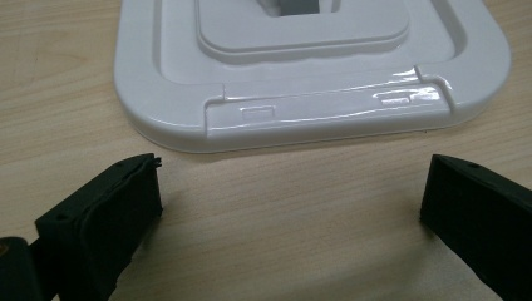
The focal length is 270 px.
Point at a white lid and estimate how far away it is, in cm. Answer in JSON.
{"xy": [314, 94], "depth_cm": 10.6}
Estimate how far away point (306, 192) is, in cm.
10.0
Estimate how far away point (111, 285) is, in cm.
6.2
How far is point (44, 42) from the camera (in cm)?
13.6
